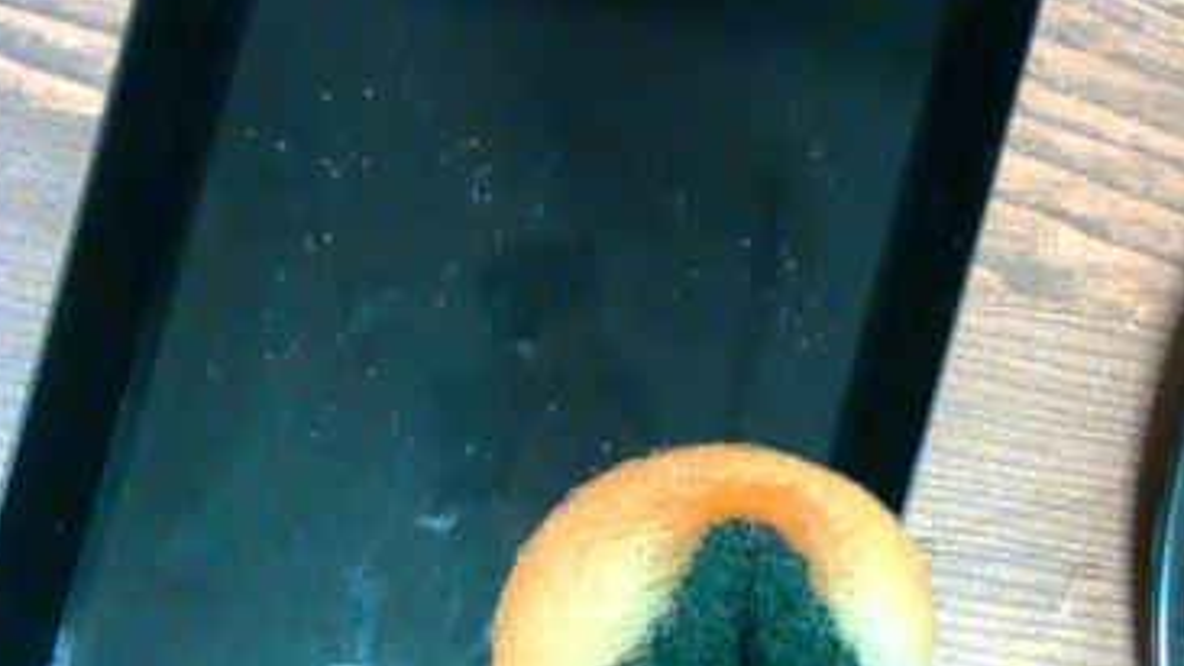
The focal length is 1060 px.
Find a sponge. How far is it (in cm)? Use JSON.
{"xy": [713, 615], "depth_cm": 7.2}
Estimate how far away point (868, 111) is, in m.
0.28
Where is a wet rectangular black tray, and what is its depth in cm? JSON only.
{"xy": [577, 46], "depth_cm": 26.4}
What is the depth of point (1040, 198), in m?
0.29
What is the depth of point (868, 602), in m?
0.08
